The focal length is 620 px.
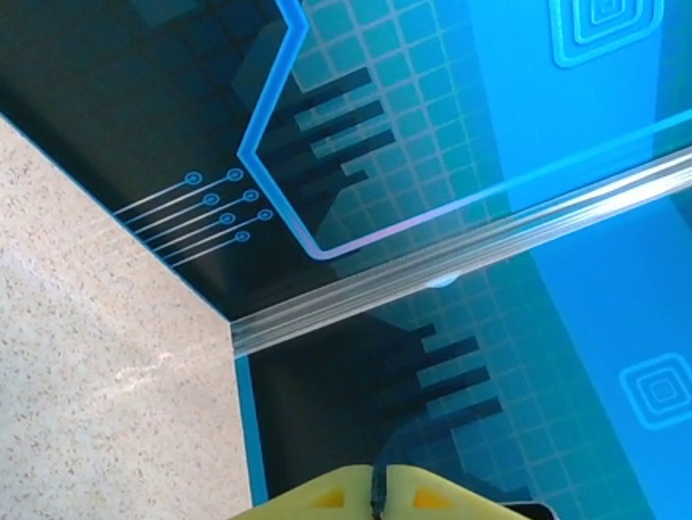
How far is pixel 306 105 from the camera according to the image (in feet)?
2.04

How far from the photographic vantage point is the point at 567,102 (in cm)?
68.8

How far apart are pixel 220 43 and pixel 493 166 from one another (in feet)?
1.17

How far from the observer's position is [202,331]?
29.40 inches

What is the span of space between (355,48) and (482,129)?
192mm

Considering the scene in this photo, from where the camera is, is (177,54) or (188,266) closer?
(177,54)

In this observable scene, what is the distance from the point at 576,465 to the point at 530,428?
63mm

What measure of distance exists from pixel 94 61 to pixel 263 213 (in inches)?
9.91

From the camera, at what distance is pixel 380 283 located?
84.4cm

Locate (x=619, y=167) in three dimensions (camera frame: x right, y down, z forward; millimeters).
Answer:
(355, -120, 790)

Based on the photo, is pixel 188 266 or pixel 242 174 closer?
pixel 242 174

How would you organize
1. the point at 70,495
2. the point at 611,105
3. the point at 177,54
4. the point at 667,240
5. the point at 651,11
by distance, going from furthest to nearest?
the point at 667,240
the point at 611,105
the point at 651,11
the point at 177,54
the point at 70,495

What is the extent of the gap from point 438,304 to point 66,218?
18.37 inches

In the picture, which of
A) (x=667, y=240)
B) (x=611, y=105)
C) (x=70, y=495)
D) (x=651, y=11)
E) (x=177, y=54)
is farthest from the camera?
(x=667, y=240)

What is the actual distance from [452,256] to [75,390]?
502mm

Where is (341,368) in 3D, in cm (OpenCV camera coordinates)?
(-0.6, 14.4, 82.5)

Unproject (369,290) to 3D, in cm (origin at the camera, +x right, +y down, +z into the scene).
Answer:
(3.3, 4.2, 84.8)

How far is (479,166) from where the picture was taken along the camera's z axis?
2.429 feet

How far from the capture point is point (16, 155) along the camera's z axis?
20.68 inches

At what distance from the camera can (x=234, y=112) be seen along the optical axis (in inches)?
23.91

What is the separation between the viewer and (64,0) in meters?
0.49

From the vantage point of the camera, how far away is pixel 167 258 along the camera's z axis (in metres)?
0.75

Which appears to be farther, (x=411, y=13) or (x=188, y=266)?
(x=188, y=266)
